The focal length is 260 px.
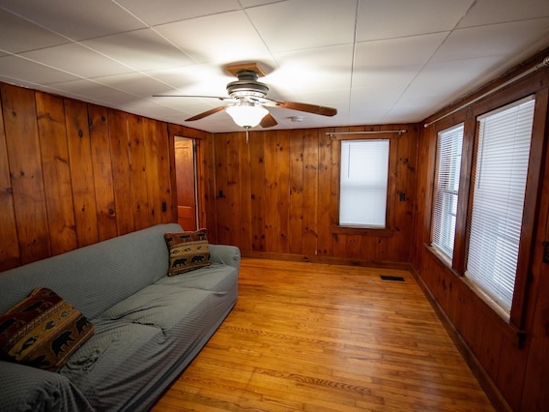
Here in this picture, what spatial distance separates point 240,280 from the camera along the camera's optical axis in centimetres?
379

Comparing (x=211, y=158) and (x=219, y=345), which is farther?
(x=211, y=158)

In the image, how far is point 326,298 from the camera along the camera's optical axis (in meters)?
3.26

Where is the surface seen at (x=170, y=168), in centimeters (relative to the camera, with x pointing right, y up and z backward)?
(-149, 53, -370)

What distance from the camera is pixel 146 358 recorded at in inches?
64.4

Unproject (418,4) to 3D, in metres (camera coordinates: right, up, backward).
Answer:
(0.59, 0.83, -1.10)

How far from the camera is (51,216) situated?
2252 millimetres

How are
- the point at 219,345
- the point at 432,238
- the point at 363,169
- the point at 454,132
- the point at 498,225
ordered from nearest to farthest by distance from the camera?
the point at 498,225 < the point at 219,345 < the point at 454,132 < the point at 432,238 < the point at 363,169

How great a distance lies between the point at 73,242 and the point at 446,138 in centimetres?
402

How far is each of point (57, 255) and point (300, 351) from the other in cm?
220

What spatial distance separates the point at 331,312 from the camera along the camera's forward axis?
9.60 feet

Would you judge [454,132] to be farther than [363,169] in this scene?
No

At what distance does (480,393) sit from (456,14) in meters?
2.36

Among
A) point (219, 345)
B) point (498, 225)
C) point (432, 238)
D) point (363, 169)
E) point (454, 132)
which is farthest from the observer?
point (363, 169)

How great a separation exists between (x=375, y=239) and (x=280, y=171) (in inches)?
74.6

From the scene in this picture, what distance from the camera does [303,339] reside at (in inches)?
97.0

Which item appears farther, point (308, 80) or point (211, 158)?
point (211, 158)

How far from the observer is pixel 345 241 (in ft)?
14.4

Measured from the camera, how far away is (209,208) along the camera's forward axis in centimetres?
486

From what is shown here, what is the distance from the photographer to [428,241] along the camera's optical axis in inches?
134

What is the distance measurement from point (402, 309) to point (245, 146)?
3.36 m

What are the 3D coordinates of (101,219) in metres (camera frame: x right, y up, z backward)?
(-1.83, -0.14, -2.71)

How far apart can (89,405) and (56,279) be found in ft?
3.24
